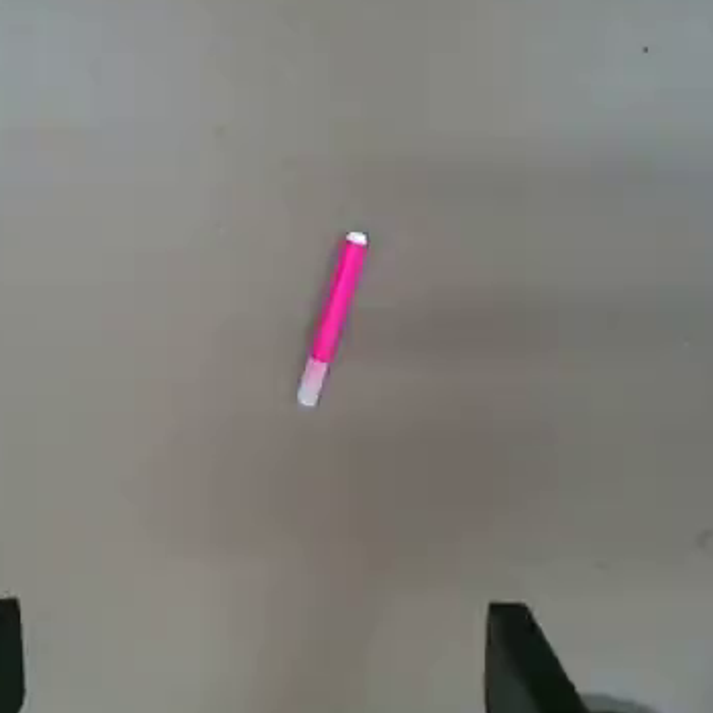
Prompt: how far is the hand from the pink marker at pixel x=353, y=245 at the finger tips
A) 298 mm B) 425 mm
Response: B) 425 mm

